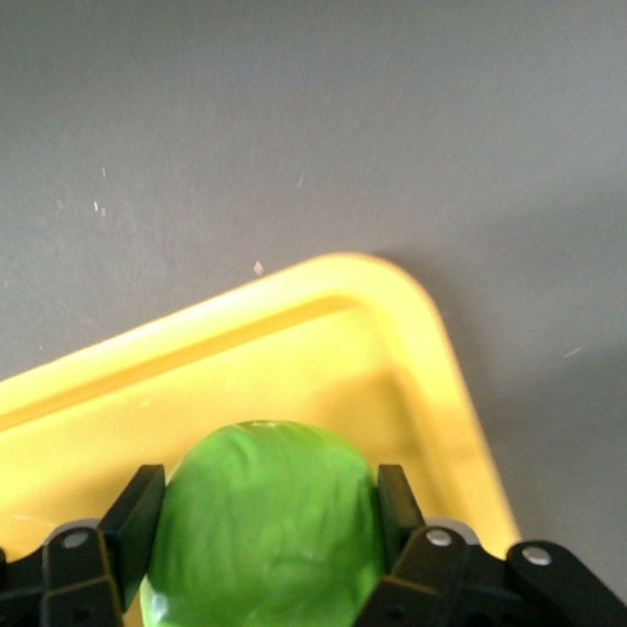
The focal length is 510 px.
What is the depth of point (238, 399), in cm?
23.4
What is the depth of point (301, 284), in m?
0.195
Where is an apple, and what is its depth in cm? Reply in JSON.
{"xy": [260, 528], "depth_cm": 12.6}
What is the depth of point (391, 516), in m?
0.127
